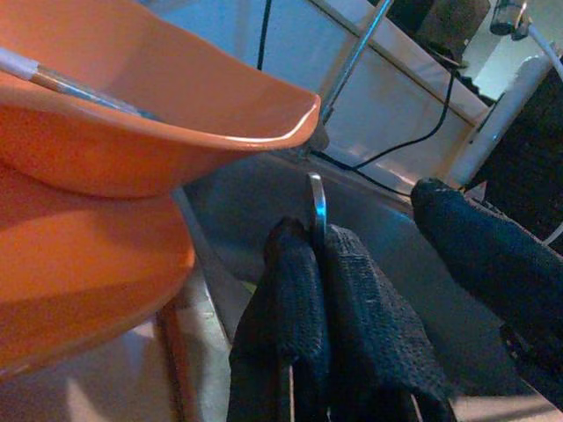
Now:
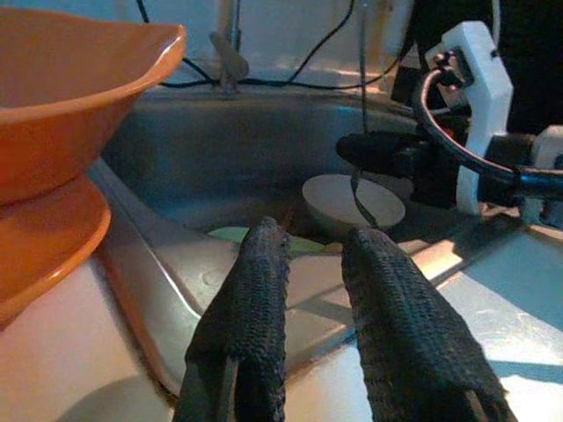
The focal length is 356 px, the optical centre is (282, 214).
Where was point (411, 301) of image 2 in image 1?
on the gripper
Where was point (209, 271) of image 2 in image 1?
hidden
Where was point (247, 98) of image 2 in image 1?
[315, 169]
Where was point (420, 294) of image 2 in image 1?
on the gripper
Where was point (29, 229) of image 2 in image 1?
[111, 231]
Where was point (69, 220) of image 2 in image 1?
[152, 238]
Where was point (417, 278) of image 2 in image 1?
on the gripper
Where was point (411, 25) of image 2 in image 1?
[486, 164]
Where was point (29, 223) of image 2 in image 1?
[113, 225]
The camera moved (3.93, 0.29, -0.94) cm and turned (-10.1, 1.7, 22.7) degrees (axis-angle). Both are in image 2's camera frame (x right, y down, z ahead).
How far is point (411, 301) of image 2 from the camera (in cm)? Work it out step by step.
In image 1: it moves with the camera, so can't triangulate
Depth ≈ 6.6 cm
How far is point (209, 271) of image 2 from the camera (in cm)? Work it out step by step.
In image 1: hidden, so can't triangulate
Depth ≈ 15.9 cm
